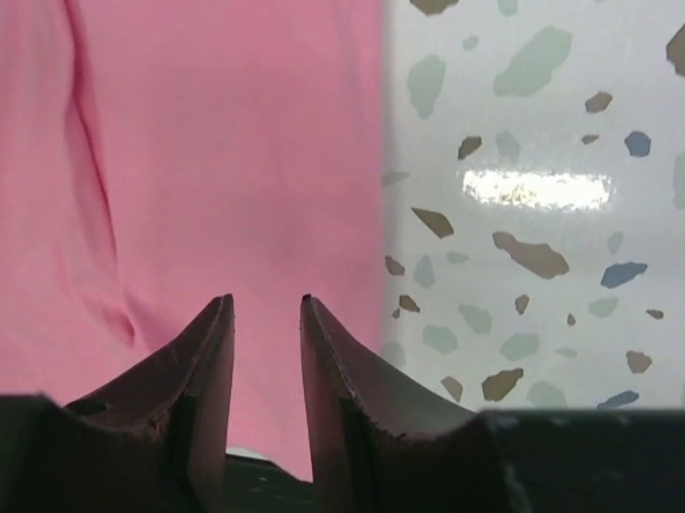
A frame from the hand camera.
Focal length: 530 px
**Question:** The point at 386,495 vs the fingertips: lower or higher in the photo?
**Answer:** Lower

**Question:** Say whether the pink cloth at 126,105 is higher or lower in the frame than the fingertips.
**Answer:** Higher

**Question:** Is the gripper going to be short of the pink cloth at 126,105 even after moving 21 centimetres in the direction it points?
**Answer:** No

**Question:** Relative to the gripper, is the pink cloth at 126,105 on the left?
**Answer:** Yes

